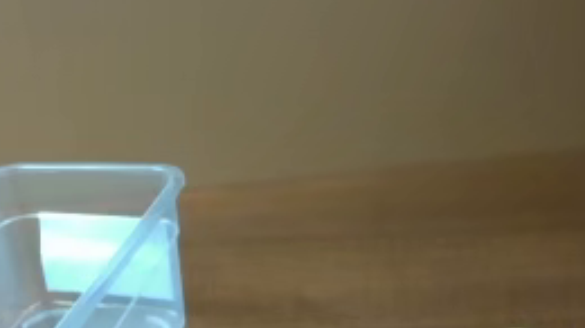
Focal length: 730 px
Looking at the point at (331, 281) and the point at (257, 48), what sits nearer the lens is the point at (331, 281).
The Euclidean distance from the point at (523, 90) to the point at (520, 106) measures 14 millimeters.
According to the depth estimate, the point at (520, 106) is 629 millimeters from the camera.
